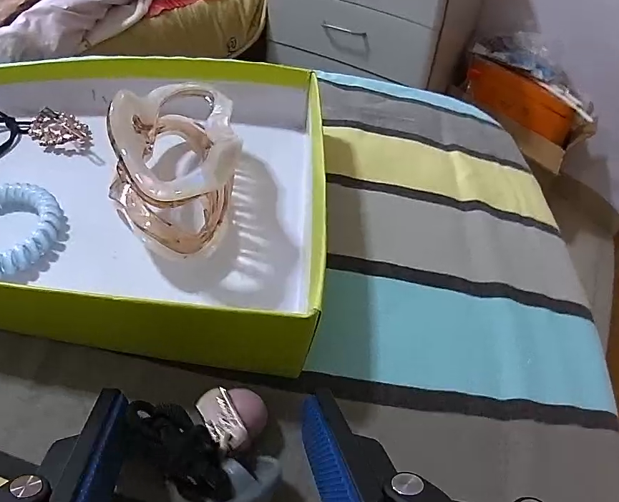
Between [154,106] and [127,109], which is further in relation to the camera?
[154,106]

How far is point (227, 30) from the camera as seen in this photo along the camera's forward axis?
0.844 m

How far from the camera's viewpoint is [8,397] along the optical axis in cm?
10.6

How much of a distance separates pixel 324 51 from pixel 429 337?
0.871 meters

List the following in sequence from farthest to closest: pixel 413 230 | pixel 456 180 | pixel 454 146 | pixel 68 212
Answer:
pixel 454 146
pixel 456 180
pixel 413 230
pixel 68 212

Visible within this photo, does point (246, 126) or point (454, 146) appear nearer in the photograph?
point (246, 126)

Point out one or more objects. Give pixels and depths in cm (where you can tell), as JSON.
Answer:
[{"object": "blue coil tie", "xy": [3, 232]}, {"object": "lime-green box", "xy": [144, 325], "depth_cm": 11.0}]

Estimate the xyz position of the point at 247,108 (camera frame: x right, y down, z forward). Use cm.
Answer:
(-3.0, -7.4, 22.0)

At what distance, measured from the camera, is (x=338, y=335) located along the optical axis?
145 millimetres

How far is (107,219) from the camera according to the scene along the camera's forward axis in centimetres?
16.1

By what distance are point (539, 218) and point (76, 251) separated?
220 mm

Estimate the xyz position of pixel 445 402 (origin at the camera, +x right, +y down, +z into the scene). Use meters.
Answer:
(0.046, 0.047, 0.133)

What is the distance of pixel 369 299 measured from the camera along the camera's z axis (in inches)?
6.18

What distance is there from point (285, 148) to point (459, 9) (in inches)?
32.82

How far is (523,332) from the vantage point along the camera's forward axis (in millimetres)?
158

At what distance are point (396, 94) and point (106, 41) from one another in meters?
0.594

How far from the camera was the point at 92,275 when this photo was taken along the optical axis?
5.58 inches

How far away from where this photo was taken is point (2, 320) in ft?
0.372
